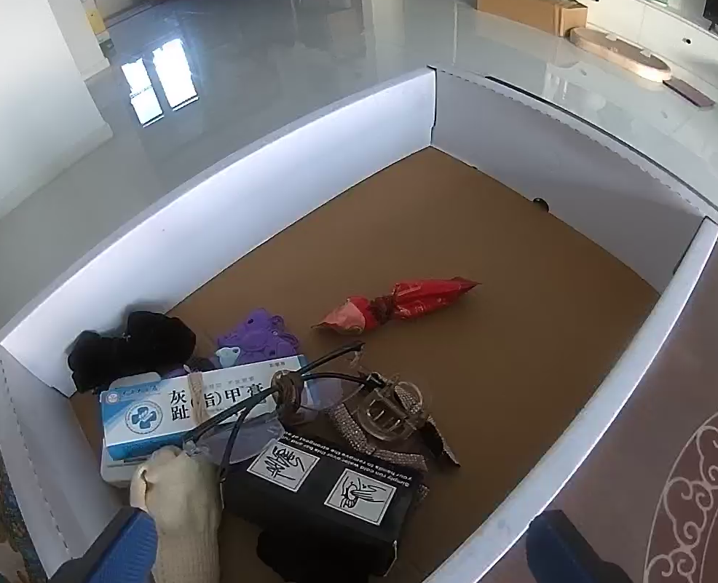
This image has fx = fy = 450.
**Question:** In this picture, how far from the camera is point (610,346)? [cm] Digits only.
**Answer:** 31.4

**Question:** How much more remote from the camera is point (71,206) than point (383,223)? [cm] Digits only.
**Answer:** 104.7

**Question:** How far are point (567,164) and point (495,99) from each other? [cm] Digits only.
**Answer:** 8.9

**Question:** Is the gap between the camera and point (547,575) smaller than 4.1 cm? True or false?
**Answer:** false

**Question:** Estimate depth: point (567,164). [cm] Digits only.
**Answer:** 36.3

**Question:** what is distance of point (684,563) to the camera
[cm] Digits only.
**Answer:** 19.7

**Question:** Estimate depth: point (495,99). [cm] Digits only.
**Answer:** 38.2

